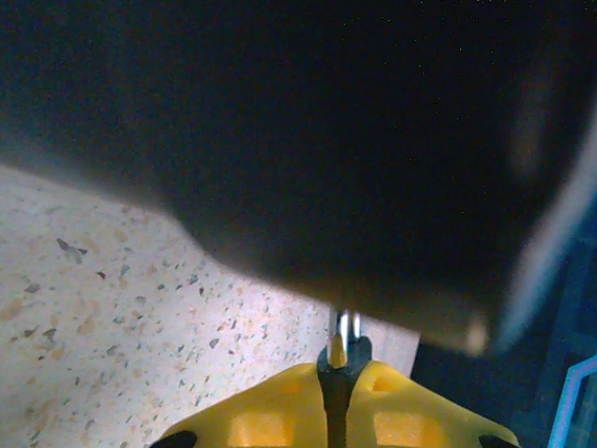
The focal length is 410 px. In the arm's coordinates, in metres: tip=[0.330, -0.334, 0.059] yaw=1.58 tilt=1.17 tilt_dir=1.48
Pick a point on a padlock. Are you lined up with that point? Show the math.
Padlock: pixel (337, 407)
Where the gripper would land if it went straight down: (176, 328)
Gap right in the picture ≈ -0.008 m (measured in the arm's xy plane; from this camera angle, the point appears right of the landing spot)
Gap up in the picture ≈ 0.006 m (measured in the arm's xy plane; from this camera angle, the point appears below the landing spot)
Picture right, in the arm's axes = (cos(yaw), sin(yaw)) = (cos(1.58), sin(1.58)) = (-0.009, 1.000)
Picture up, in the arm's axes = (-sin(yaw), cos(yaw)) = (-1.000, -0.009)
Move = gap right × picture right + gap up × picture up = -0.008 × (-0.009, 1.000) + 0.006 × (-1.000, -0.009) = (-0.006, -0.008) m
Goal = tip + move = (0.330, -0.334) + (-0.006, -0.008) = (0.324, -0.342) m
Distance to move = √((-0.006)² + (-0.008)²) = 0.010 m
Lined up (within 0.02 m)? 0.010 < 0.02, so yes
